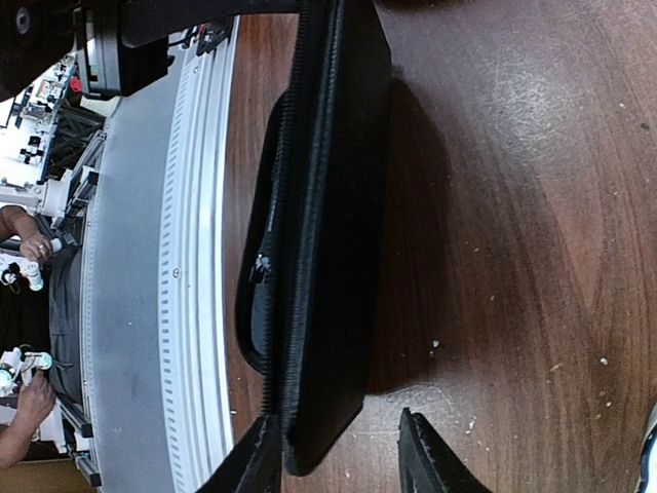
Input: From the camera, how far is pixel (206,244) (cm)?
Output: 32.3
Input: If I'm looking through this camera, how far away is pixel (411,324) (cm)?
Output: 19.0
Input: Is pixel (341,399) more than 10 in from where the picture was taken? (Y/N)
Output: N.
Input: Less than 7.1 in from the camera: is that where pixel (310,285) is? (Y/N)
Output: Y.
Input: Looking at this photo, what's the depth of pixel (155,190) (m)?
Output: 0.423
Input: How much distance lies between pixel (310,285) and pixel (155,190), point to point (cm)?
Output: 40.4
